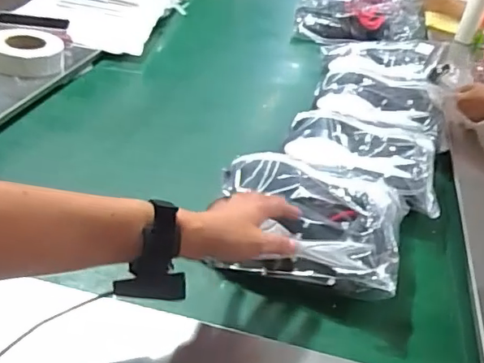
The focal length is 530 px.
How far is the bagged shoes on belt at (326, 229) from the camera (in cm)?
75.4
